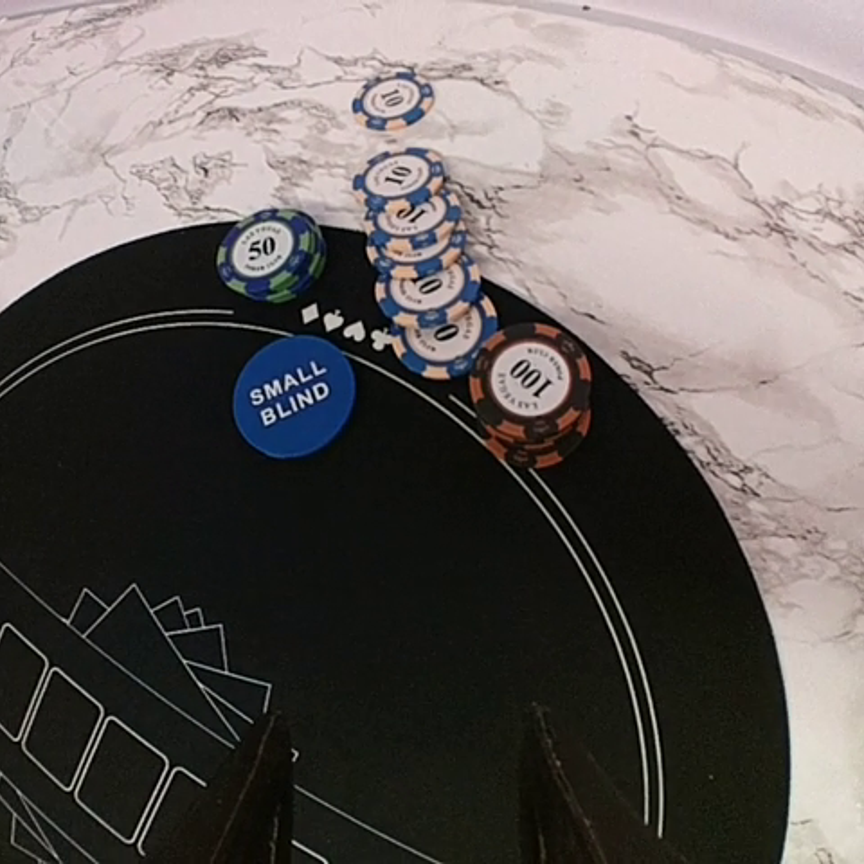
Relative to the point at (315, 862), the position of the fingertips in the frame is higher.
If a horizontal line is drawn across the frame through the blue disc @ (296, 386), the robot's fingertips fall below it.
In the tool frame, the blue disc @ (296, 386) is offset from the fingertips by 39 mm to the left, 1 mm up and 153 mm forward.
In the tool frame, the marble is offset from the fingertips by 147 mm to the right, 60 mm up and 165 mm forward.
